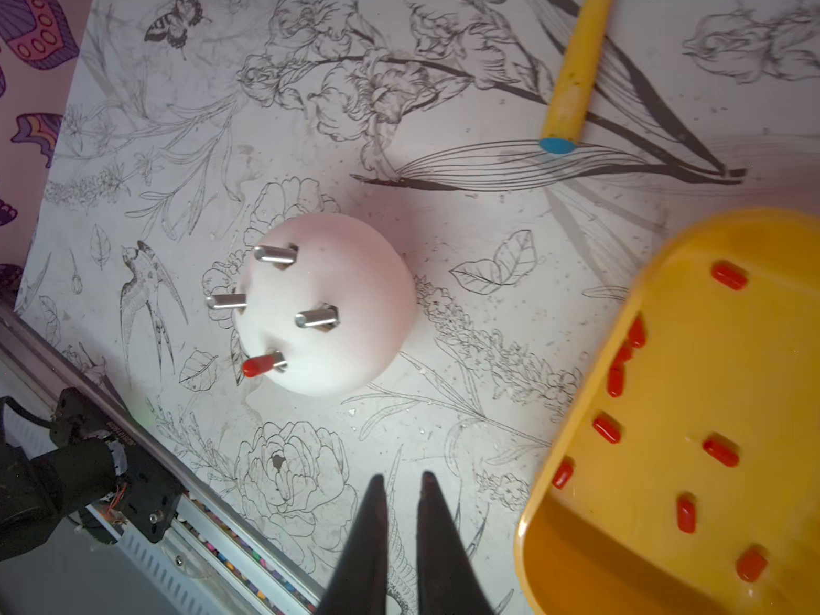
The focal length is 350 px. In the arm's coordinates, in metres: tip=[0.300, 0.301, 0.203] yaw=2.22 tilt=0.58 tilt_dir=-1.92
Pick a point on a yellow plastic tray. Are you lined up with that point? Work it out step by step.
Yellow plastic tray: at (742, 369)
Where the gripper would land: (482, 368)
Error right in the image: about 0.161 m
Error up in the image: about 0.011 m
Image right, in the arm's axes = (cos(yaw), sin(yaw)) = (cos(2.22), sin(2.22)) = (-0.605, 0.797)
Image up, in the arm's axes = (-sin(yaw), cos(yaw)) = (-0.797, -0.605)
Move = error right * image right + error up * image up = 0.161 * (-0.605, 0.797) + 0.011 * (-0.797, -0.605) = (-0.106, 0.122) m
Goal = tip + move = (0.300, 0.301) + (-0.106, 0.122) = (0.194, 0.423) m
Length of the move = sqrt((-0.106)^2 + 0.122^2) = 0.162 m
Lined up (within 0.02 m)? 0.162 >= 0.02, so no
